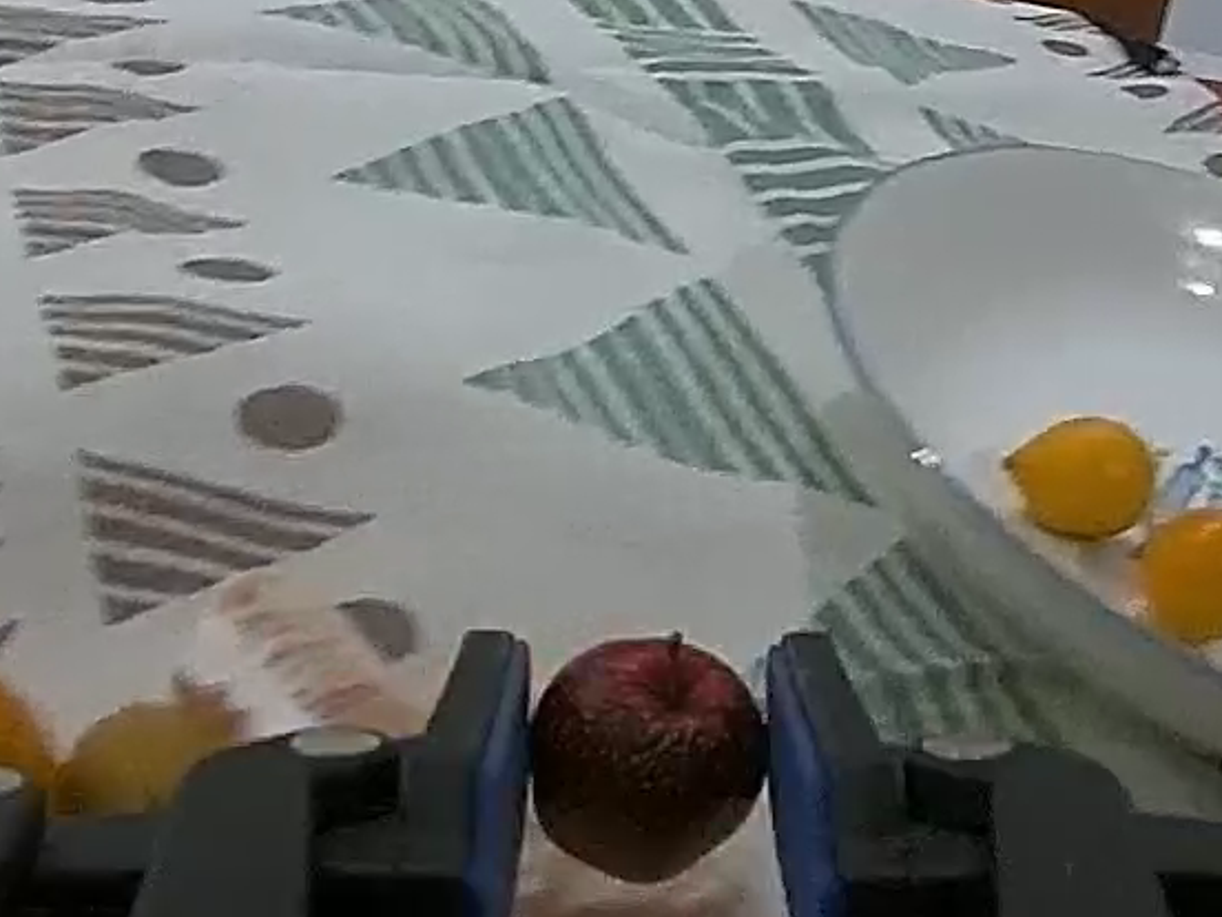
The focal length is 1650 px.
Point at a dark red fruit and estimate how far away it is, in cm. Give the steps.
Pixel: (645, 736)
Endpoints: (589, 865), (696, 649)
Apparent size = √((696 - 589)² + (865 - 649)²) = 241 px
Real size ≈ 2.1 cm
Depth = focal length × real size / apparent size = 1650 × 2.1 / 241 = 14.4 cm
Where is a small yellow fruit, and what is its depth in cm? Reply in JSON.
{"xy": [1209, 565], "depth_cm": 28.3}
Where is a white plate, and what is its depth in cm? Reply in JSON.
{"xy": [1001, 295], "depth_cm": 36.0}
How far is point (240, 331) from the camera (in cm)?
29.7
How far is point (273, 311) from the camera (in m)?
0.306
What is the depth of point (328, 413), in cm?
28.7
